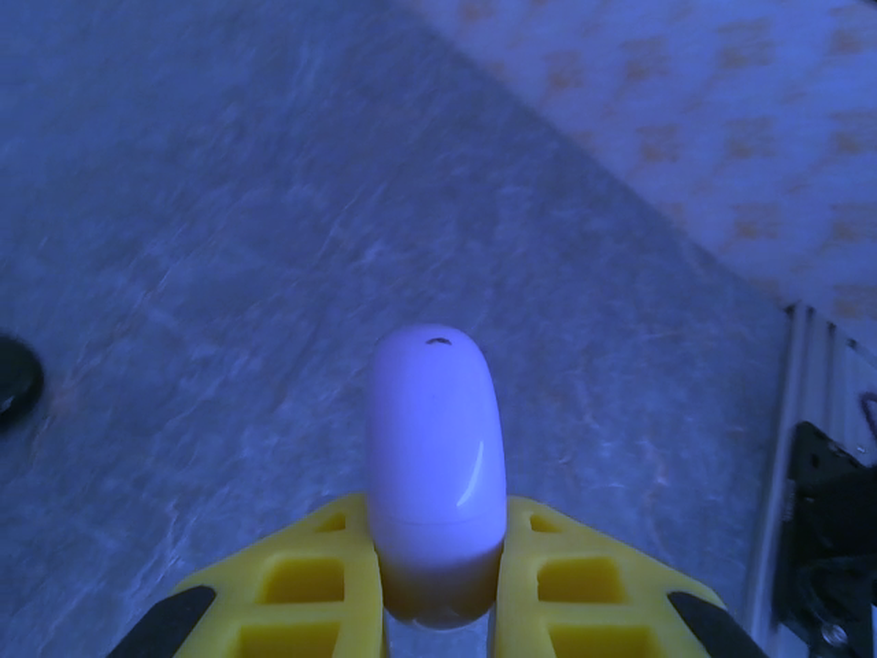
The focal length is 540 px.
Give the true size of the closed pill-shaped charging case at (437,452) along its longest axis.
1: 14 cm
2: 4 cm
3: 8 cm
2

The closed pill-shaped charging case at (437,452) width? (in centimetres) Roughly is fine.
2 cm

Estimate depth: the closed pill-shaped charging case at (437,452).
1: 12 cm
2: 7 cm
2

